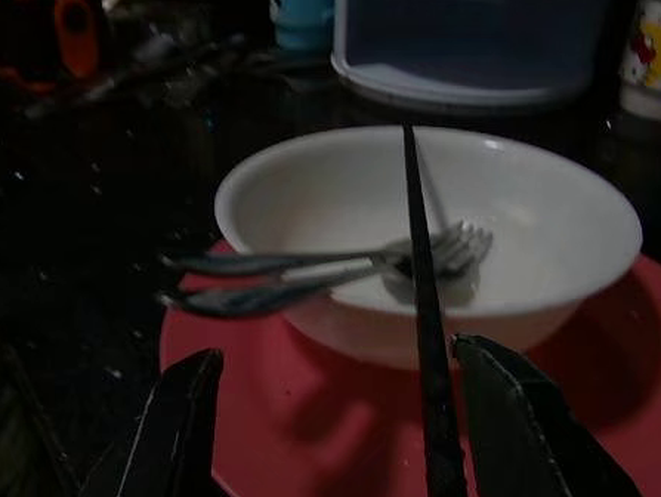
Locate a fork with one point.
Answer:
[402,249]

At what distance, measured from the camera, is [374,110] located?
0.496 meters

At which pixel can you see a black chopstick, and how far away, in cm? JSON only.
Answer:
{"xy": [426, 366], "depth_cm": 12.6}

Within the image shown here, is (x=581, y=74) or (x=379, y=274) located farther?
(x=581, y=74)

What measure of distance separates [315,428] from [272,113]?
0.337 metres

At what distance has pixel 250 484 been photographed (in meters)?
0.166

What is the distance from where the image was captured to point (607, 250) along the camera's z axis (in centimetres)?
20.8

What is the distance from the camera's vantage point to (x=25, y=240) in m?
0.302

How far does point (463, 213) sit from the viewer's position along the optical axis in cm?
27.7

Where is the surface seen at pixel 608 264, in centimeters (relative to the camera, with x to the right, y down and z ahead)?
(8.8, 0.5, 19.5)

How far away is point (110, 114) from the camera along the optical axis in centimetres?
47.1

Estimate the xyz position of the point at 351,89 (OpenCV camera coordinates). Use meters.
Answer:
(0.017, -0.141, 0.535)

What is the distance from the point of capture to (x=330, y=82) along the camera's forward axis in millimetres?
554

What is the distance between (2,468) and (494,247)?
0.678 ft

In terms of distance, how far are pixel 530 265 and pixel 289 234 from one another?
99mm

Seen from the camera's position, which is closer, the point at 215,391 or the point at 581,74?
the point at 215,391

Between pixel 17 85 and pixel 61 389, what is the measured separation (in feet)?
1.397

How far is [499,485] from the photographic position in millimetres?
89

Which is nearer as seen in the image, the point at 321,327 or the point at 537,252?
the point at 321,327
